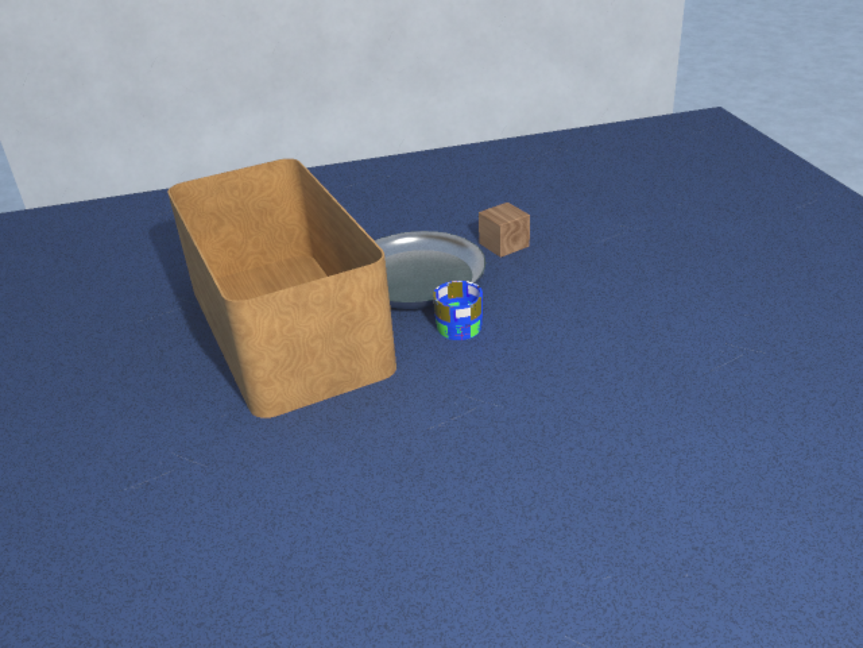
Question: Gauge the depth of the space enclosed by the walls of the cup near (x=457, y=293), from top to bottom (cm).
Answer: 4

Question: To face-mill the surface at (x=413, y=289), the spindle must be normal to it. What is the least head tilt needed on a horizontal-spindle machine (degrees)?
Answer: 90

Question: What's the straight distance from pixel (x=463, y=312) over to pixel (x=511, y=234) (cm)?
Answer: 17

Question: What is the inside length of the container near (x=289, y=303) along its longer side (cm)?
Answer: 26

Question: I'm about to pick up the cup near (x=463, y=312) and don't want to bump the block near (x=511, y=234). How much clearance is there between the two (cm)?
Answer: 12

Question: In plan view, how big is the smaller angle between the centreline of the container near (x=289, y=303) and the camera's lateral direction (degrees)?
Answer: 64

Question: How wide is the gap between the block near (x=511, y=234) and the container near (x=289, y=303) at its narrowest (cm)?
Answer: 17

